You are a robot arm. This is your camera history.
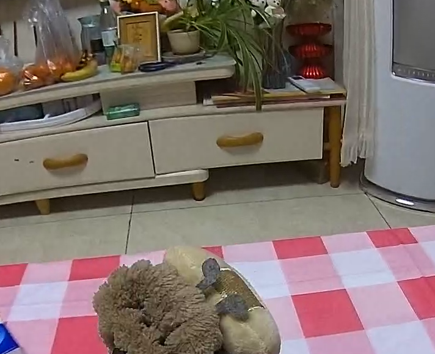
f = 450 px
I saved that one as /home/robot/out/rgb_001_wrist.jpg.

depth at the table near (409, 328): 0.33 metres
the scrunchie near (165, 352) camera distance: 0.11 metres
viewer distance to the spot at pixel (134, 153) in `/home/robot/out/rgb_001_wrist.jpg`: 1.33 metres
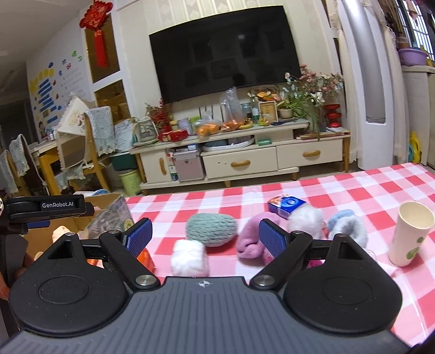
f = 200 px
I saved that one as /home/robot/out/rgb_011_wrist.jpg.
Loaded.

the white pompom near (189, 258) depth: 0.28 metres
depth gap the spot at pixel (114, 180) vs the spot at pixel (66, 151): 0.58 metres
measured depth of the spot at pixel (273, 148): 1.33 metres
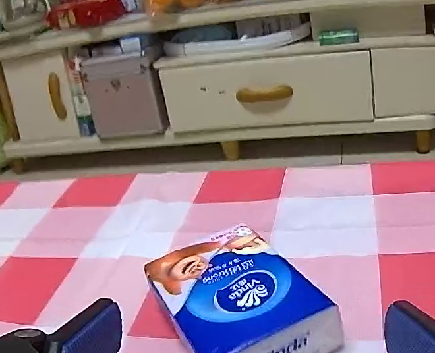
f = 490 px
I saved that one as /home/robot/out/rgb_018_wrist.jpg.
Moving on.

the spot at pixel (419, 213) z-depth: 0.24 metres
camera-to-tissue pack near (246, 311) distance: 0.16 metres
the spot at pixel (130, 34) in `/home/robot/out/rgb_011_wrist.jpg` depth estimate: 1.50 metres
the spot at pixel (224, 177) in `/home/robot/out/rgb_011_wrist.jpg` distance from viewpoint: 1.48 metres
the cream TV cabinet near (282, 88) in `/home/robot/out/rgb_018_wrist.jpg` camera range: 1.16 metres
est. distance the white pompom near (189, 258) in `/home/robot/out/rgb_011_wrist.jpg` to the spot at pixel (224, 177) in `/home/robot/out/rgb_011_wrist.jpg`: 1.22 metres
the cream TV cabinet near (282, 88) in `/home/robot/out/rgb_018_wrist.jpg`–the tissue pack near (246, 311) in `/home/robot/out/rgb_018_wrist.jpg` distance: 1.04 metres
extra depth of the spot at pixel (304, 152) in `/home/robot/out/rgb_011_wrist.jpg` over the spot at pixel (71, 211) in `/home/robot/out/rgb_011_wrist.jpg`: 1.12 metres
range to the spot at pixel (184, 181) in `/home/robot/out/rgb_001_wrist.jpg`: 1.36 metres
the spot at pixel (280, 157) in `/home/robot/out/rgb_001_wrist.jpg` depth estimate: 1.38 metres
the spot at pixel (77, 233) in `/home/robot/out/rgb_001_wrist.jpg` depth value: 1.29 metres
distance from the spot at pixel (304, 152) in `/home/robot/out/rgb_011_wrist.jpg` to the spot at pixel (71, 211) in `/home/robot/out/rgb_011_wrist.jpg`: 1.40 metres
